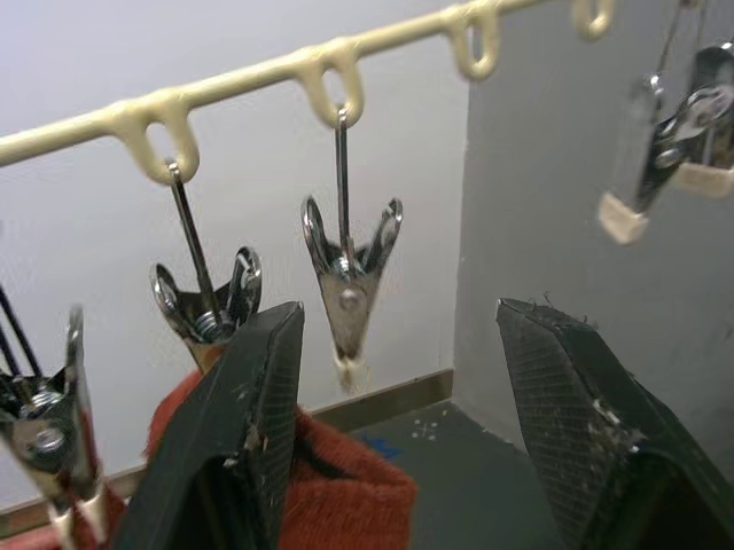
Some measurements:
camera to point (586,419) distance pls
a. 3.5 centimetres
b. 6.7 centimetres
b.
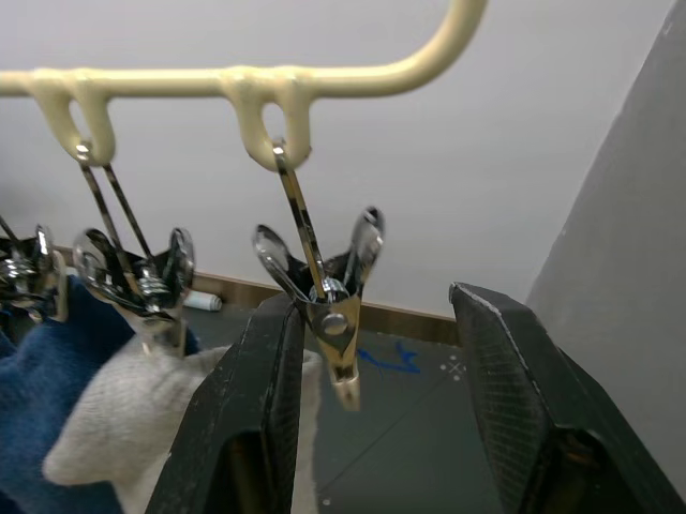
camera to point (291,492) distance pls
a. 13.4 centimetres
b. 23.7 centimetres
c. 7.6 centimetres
c.
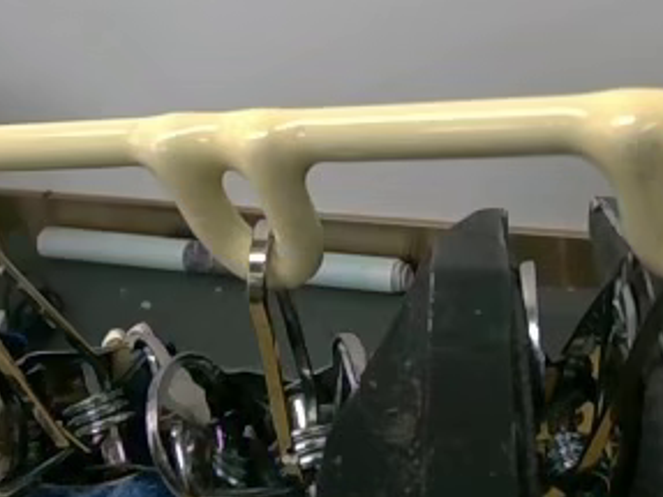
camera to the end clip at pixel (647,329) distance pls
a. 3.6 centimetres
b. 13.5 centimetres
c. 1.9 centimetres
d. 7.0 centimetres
d.
